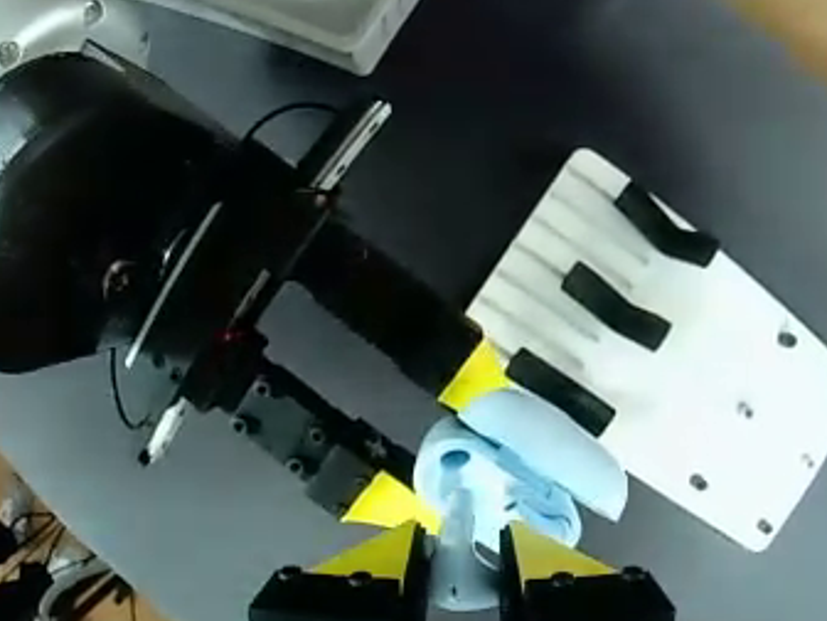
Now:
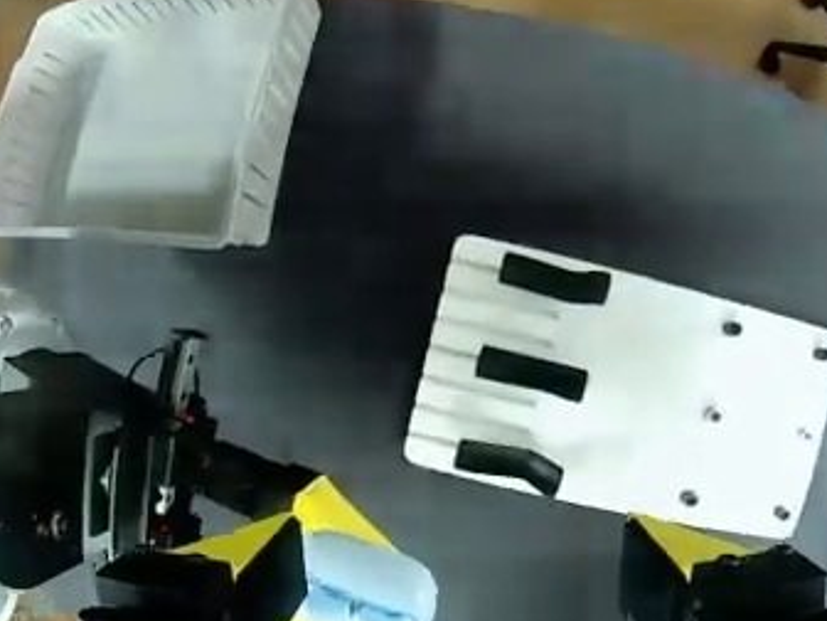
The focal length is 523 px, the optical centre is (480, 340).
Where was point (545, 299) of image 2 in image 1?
[643, 241]
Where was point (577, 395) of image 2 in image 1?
[652, 344]
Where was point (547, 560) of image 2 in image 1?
hidden
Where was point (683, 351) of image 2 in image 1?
[742, 342]
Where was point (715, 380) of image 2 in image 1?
[758, 380]
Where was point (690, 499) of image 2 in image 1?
[699, 483]
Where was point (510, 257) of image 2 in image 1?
[631, 187]
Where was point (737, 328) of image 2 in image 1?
[791, 341]
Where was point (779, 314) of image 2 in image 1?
[824, 344]
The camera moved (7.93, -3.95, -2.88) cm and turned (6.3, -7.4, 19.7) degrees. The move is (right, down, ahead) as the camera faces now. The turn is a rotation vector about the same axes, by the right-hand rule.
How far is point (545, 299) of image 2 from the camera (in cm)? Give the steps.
Same point in image 1: (643, 241)
Lens distortion: small
Corrected for the turn = (643, 241) rotated by (-6.3, 7.4, -19.7) degrees = (680, 234)
Disparity in x = 680 - 545 = 135 px
Pixels from centre = 680 - 480 = 200 px
Depth = (focal length * move right - pixels from centre * move ahead) / disparity = (523 * 7.93 - 200 * (-2.88)) / 135 = (4147.39 - (-576)) / 135 = 4723.39 / 135 = 35.0 cm
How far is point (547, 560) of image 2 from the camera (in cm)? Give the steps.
Same point in image 1: hidden, so can't triangulate
Depth by eye: about 34.7 cm
